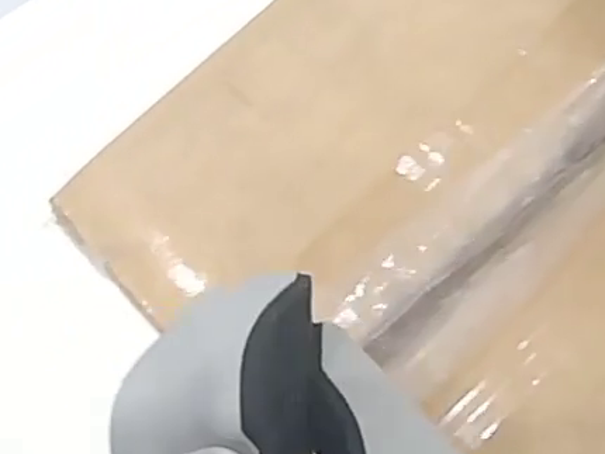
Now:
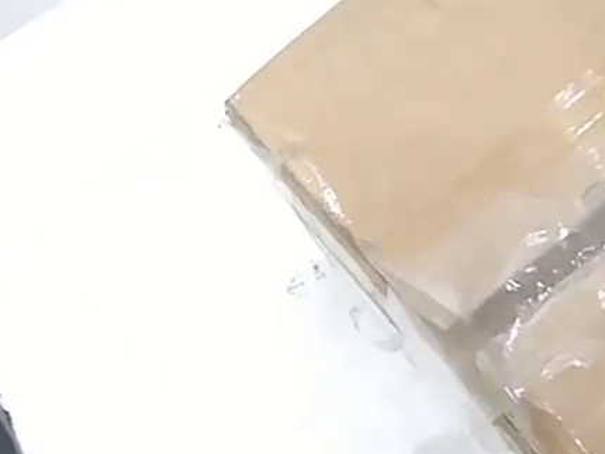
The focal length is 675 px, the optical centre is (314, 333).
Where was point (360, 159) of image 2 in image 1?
[181, 257]
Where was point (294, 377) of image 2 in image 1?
hidden
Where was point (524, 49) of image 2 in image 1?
[334, 144]
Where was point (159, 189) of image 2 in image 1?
[23, 261]
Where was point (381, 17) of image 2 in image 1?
[201, 112]
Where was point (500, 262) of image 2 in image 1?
hidden
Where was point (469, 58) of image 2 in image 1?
[283, 153]
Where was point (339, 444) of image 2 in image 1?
out of view
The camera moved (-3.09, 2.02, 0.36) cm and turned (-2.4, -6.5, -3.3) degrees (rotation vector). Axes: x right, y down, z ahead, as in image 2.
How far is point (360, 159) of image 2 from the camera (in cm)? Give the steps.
Match in image 1: (181, 257)
Lens distortion: small
Corrected for the turn = (181, 257) rotated by (2.4, 6.5, 3.3) degrees = (264, 224)
Disparity in x = 264 - 360 = -96 px
Pixels from centre = 264 - 314 = -50 px
Depth = (focal length * move right - pixels from centre * move ahead) / disparity = (675 * (-3.09) - (-50) * 0.36) / (-96) = (-2085.75 - (-18)) / (-96) = -2067.75 / (-96) = 21.5 cm
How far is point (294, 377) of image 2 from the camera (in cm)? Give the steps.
Match in image 1: hidden, so can't triangulate
Depth by eye ≈ 37.6 cm
